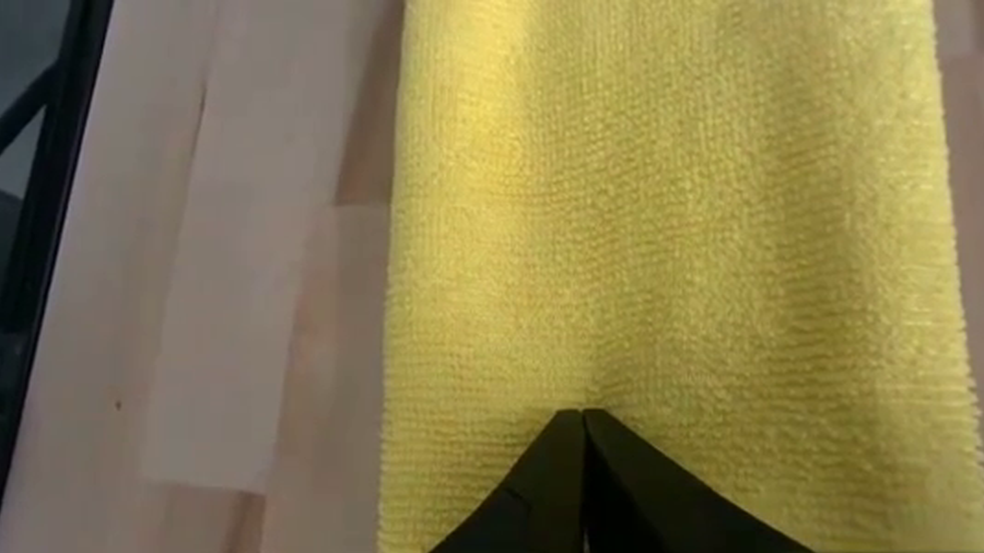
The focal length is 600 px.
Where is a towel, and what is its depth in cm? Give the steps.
Position in the image: (667, 242)
Edge pixels: (389, 279), (959, 279)
Span in pixels = 959 - 389 = 570 px
Physical span: about 10.1 cm
Distance = focal length * physical span / span in pixels = 600 * 10.1 / 570 = 10.6 cm
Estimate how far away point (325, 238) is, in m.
0.143
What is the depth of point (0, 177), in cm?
18.4
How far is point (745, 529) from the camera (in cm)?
6.3
